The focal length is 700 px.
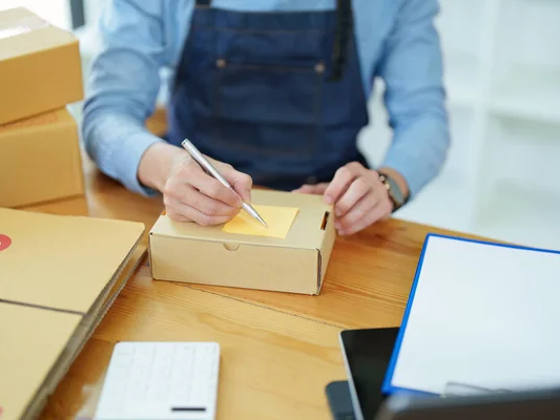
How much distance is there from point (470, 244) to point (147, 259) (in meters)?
0.41

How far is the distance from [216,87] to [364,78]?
0.92 ft

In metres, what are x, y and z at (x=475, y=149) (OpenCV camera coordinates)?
(0.56, -0.17, 2.01)

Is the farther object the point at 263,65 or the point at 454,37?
the point at 454,37

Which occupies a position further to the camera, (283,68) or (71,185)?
(283,68)

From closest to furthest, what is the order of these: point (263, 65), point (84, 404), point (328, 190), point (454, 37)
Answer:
point (84, 404), point (328, 190), point (263, 65), point (454, 37)

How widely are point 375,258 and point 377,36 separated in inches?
19.9

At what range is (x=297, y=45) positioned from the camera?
1251 mm

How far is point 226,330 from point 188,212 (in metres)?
0.15

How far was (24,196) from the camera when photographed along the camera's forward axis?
1.00 meters

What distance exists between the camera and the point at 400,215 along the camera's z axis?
2265 millimetres

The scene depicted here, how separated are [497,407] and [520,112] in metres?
1.51

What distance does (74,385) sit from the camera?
2.32 feet

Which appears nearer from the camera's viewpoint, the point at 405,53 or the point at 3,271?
the point at 3,271

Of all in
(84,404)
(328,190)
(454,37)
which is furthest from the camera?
(454,37)

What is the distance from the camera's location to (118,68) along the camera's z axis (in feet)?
3.95

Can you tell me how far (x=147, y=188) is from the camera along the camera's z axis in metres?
1.06

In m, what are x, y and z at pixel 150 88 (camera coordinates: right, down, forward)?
(-0.23, -0.22, 1.26)

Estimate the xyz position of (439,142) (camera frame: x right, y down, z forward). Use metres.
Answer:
(0.29, -0.12, 1.27)

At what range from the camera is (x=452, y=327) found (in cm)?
72

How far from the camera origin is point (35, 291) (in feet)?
2.45

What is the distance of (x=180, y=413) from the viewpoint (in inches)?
25.5

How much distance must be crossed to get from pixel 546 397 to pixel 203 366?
13.3 inches
